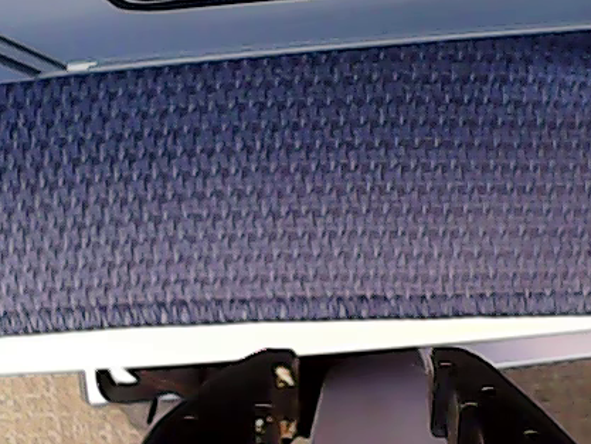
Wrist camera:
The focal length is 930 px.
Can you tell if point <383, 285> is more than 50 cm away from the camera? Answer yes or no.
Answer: No.
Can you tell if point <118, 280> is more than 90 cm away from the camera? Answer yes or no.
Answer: No.
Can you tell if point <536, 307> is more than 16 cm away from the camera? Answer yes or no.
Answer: Yes.
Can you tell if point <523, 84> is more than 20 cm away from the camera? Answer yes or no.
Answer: Yes.
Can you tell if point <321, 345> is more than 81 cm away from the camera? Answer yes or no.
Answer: No.
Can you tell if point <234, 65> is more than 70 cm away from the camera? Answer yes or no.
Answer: No.
